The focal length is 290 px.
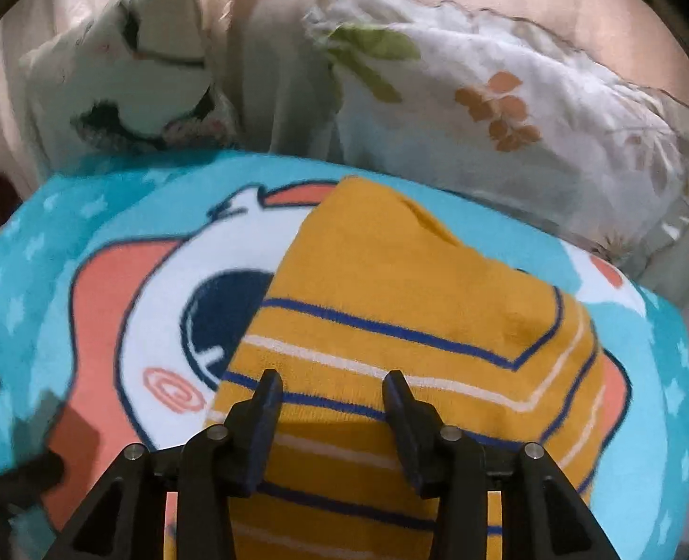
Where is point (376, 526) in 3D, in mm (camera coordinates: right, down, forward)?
(13, 92, 79)

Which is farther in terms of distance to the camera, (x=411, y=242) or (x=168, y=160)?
(x=168, y=160)

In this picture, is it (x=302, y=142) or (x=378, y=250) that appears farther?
(x=302, y=142)

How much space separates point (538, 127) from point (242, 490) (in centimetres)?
30.7

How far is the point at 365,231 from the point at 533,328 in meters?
0.121

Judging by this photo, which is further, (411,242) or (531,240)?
(531,240)

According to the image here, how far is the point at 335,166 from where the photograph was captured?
1.012 feet

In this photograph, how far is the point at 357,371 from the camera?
0.385 ft

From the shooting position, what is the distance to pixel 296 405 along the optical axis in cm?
10.5

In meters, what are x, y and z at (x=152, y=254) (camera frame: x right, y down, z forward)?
(-0.170, -0.026, 0.217)

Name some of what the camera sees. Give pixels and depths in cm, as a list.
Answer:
- folded mustard-yellow garment [411, 317]: 13.9 cm
- leaf-print pillow [501, 109]: 19.4 cm

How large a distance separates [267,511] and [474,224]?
0.919ft

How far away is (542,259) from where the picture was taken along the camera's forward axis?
0.245 m

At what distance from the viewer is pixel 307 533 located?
7.7 centimetres

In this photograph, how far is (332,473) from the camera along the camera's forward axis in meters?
0.090

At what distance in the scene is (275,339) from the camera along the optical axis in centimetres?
12.6

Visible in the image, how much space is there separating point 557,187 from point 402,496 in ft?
0.975

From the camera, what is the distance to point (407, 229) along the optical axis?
0.198 metres
